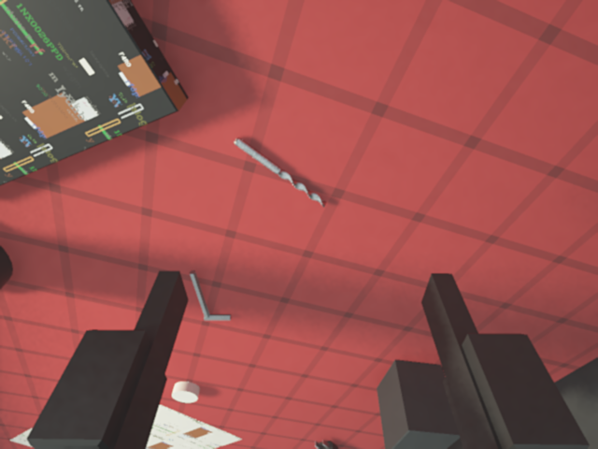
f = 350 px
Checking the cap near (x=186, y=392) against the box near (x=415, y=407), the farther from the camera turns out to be the cap.
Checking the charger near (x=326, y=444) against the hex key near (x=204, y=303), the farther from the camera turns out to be the charger.
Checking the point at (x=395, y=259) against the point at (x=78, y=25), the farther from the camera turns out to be the point at (x=395, y=259).
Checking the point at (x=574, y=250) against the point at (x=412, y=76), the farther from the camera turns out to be the point at (x=574, y=250).
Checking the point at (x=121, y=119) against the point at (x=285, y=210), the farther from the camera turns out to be the point at (x=285, y=210).
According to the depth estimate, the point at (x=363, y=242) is twenty-six centimetres from the camera.
